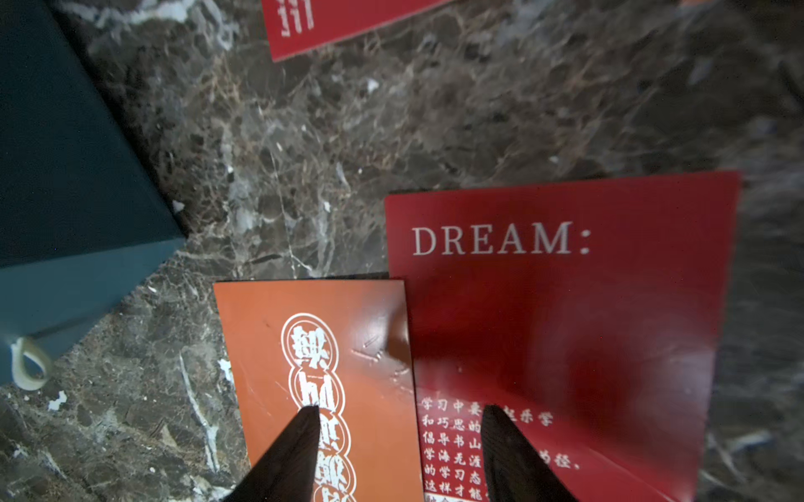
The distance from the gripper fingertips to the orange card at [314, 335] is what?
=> About 2.1 inches from the orange card at [314, 335].
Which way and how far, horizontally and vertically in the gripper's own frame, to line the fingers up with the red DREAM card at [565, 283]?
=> To center the red DREAM card at [565, 283] on the tool axis, the gripper moves 2.2 inches right and 1.5 inches up.
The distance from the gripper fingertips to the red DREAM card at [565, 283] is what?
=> About 2.7 inches from the red DREAM card at [565, 283].
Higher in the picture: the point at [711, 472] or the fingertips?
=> The fingertips are higher in the picture.
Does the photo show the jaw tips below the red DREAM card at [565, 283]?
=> Yes.
